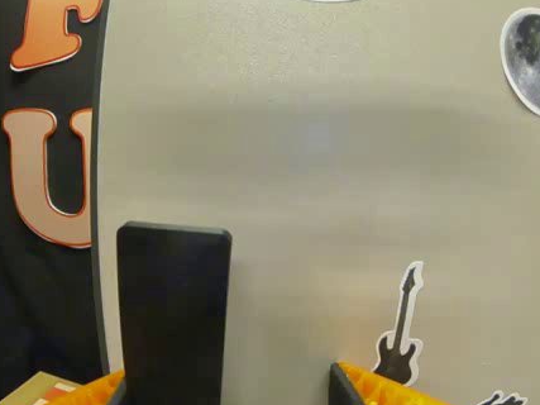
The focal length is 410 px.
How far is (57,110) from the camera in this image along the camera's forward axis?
686mm

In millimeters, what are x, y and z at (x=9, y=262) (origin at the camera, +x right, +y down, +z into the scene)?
(-565, 153, 769)

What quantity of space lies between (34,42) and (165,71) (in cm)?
75.8

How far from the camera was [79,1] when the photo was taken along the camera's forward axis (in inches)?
25.56

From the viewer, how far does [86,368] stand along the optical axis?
2.603ft

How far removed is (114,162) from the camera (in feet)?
0.447

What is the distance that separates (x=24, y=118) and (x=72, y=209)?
0.234m

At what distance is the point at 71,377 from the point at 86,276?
1.086ft

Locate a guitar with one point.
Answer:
(397, 341)

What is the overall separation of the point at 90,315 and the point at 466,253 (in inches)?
31.41

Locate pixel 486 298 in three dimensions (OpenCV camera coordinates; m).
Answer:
(0.082, 0.041, 0.137)

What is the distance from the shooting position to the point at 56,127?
69.0cm

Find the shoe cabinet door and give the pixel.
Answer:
[429, 210]

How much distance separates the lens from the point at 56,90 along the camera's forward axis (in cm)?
68.1

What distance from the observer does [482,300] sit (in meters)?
0.137

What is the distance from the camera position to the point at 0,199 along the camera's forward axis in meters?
0.737
